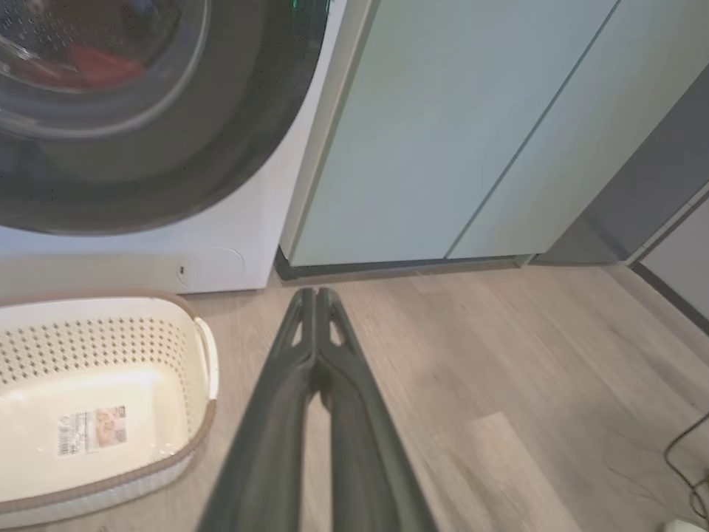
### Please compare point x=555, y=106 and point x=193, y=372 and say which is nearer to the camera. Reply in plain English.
Depth-wise, of point x=555, y=106 and point x=193, y=372, the nearer is point x=193, y=372.

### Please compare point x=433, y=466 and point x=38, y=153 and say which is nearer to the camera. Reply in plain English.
Depth-wise, of point x=433, y=466 and point x=38, y=153, the nearer is point x=38, y=153.

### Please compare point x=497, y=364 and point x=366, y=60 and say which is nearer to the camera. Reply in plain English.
Depth-wise, of point x=497, y=364 and point x=366, y=60, the nearer is point x=366, y=60.

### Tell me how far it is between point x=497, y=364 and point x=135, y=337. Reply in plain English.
The distance of point x=497, y=364 from point x=135, y=337 is about 0.719 m.

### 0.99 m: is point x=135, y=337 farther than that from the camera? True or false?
False.

